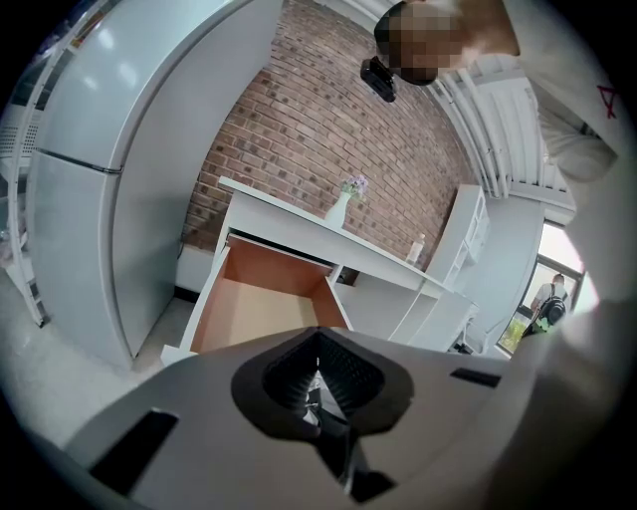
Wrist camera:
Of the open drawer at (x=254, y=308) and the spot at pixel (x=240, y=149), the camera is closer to the open drawer at (x=254, y=308).
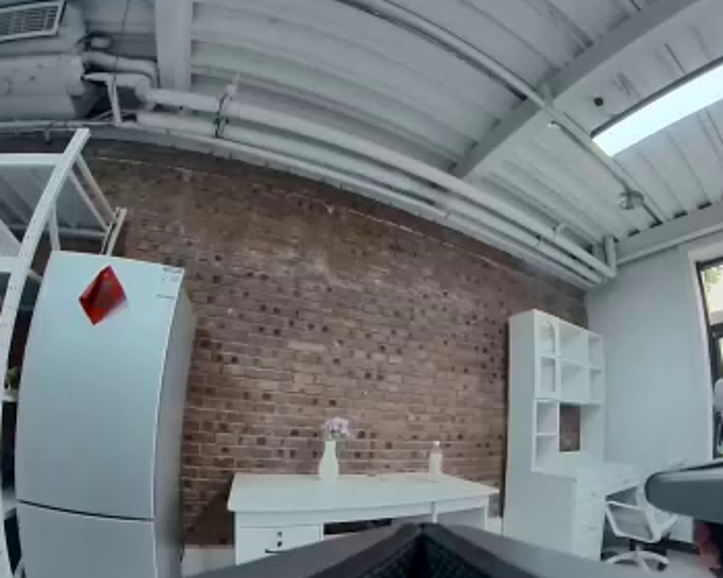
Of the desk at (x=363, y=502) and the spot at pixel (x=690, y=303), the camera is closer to the desk at (x=363, y=502).
